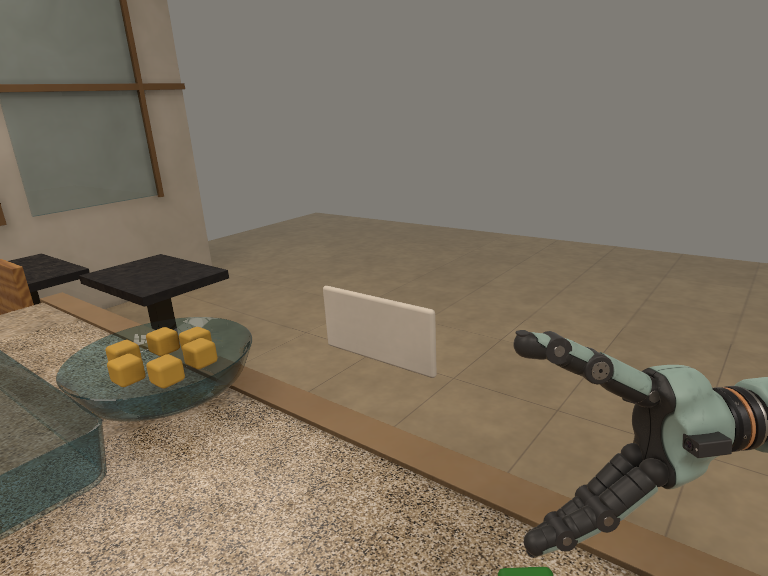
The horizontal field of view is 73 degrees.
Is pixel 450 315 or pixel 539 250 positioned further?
pixel 539 250

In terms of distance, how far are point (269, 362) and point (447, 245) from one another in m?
2.944

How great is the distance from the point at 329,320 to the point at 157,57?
162.27 inches

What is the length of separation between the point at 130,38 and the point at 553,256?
4.127 m

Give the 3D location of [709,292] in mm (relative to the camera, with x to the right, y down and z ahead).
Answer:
(2491, 34, 3997)

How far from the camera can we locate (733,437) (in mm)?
471

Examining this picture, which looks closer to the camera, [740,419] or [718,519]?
[740,419]

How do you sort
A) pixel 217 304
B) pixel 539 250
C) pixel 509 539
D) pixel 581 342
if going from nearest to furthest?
pixel 509 539 → pixel 581 342 → pixel 217 304 → pixel 539 250

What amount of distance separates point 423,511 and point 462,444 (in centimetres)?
173.9

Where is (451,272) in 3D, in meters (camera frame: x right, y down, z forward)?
(0.619, -0.142, 4.793)

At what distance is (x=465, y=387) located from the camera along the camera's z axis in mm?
2870

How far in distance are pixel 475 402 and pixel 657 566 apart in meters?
2.127

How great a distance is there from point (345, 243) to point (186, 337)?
4.972 metres

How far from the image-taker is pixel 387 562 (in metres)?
0.656

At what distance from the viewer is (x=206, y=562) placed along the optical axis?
671mm

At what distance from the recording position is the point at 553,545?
47.0 cm

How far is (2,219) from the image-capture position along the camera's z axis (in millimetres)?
3643

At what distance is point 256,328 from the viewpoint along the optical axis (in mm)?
3801

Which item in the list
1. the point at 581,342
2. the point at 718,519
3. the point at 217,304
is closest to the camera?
the point at 718,519

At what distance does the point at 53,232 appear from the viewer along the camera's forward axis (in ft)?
12.972

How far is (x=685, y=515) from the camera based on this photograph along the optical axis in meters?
1.931

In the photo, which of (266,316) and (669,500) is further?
(266,316)

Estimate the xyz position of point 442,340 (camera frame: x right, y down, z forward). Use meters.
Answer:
(0.386, 0.346, 3.447)
